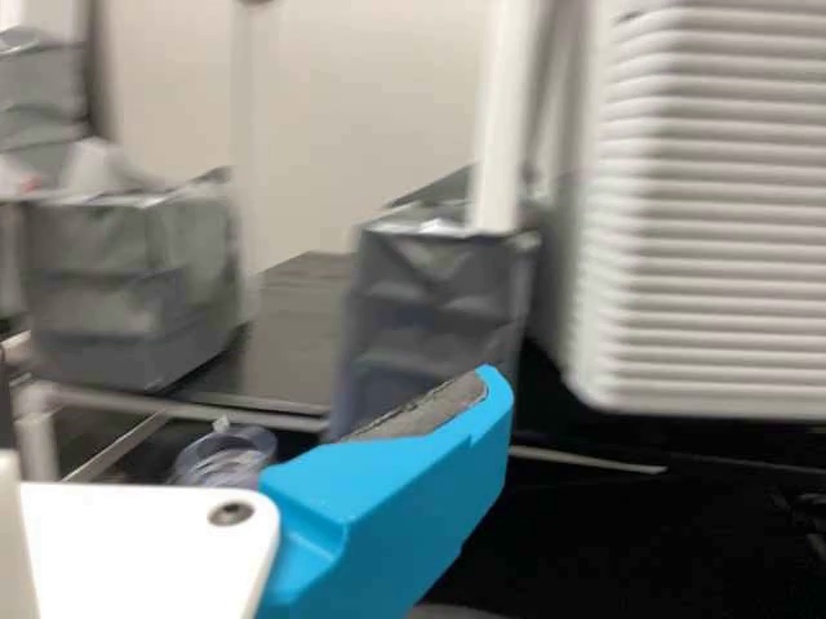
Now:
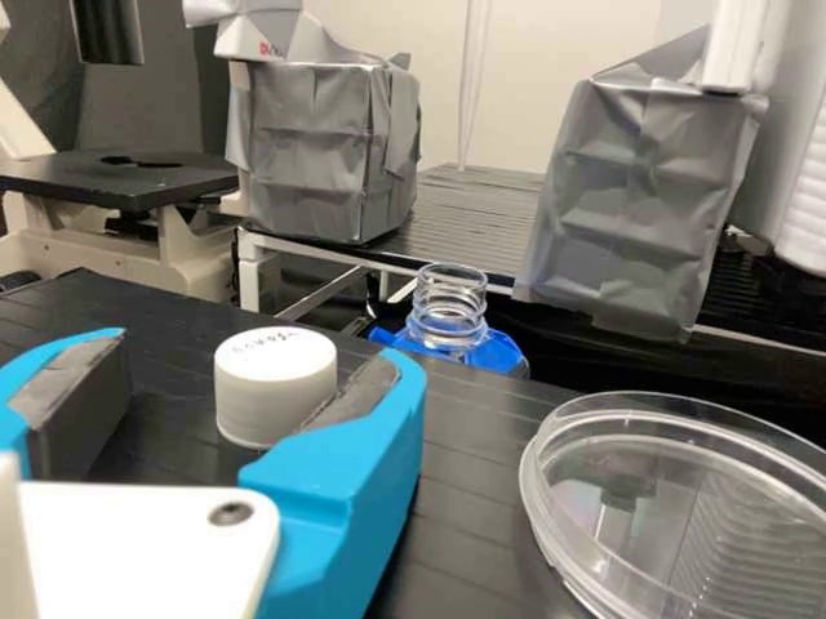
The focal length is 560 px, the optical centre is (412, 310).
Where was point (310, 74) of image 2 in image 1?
[83, 213]
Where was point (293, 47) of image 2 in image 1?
[65, 180]
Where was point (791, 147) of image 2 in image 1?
[569, 275]
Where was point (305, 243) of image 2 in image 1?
[103, 388]
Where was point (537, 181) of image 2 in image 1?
hidden
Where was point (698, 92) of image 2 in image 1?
[472, 234]
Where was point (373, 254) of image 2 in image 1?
[179, 397]
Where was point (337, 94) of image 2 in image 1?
[115, 234]
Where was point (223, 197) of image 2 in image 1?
[4, 343]
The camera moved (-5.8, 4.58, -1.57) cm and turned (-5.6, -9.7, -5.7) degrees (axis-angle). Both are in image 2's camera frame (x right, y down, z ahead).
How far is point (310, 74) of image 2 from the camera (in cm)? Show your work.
In image 1: (83, 213)
Lens distortion: small
Without the rotation = (83, 213) rotated by (5.6, 9.7, 5.7) degrees = (207, 139)
Disparity in x = 207 − 310 = -103 px
Pixels from centre = 207 − 412 = -205 px
Depth = (focal length × move right − pixels from centre × move ahead) ÷ disparity = (560 × (-5.8) − (-205) × (-1.57)) ÷ (-103) = (-3248 − 321.85) ÷ (-103) = -3569.85 ÷ (-103) = 34.7 cm
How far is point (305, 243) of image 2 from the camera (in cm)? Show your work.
In image 1: (103, 388)
Lens distortion: small
Without the rotation = (103, 388) rotated by (5.6, 9.7, 5.7) degrees = (215, 305)
Disparity in x = 215 − 305 = -90 px
Pixels from centre = 215 − 412 = -197 px
Depth = (focal length × move right − pixels from centre × move ahead) ÷ disparity = (560 × (-5.8) − (-197) × (-1.57)) ÷ (-90) = (-3248 − 309.29) ÷ (-90) = -3557.29 ÷ (-90) = 39.5 cm
